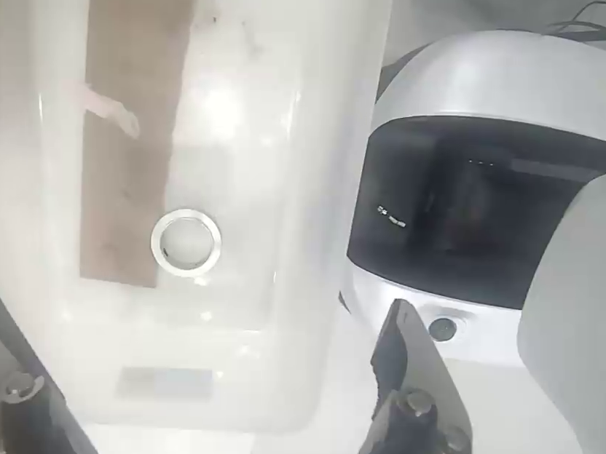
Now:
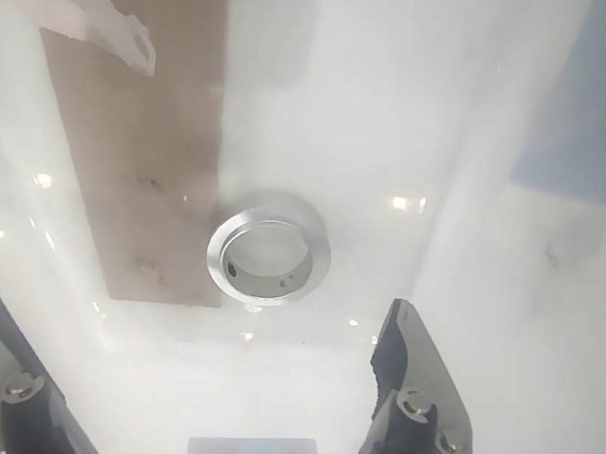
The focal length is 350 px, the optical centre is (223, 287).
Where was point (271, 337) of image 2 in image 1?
[189, 313]
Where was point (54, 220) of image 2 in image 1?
[58, 214]
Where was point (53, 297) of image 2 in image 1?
[39, 272]
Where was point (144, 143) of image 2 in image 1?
[125, 172]
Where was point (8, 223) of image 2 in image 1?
[26, 212]
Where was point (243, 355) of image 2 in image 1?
[169, 330]
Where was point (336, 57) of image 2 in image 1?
[223, 141]
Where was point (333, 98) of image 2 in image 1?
[222, 160]
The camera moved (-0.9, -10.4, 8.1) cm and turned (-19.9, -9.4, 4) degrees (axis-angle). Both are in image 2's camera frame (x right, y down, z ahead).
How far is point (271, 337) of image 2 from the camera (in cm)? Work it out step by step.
In image 1: (189, 313)
Lens distortion: small
Corrected for the turn = (189, 313) rotated by (19.9, 9.4, -4) degrees = (244, 189)
Parallax in y = 189 - 337 = -148 px
Pixels from centre = 189 - 287 = -98 px
Depth = (focal length * move down - pixels from centre * move ahead) / parallax = (350 * (-10.4) - (-98) * 8.1) / (-148) = (-3640 - (-793.8)) / (-148) = -2846.2 / (-148) = 19.2 cm
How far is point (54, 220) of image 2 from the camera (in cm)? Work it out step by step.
In image 1: (58, 214)
Lens distortion: small
Corrected for the turn = (58, 214) rotated by (19.9, 9.4, -4) degrees = (98, 93)
Parallax in y = 93 - 220 = -127 px
Pixels from centre = 93 - 287 = -194 px
Depth = (focal length * move down - pixels from centre * move ahead) / parallax = (350 * (-10.4) - (-194) * 8.1) / (-127) = (-3640 - (-1571.4)) / (-127) = -2068.6 / (-127) = 16.3 cm
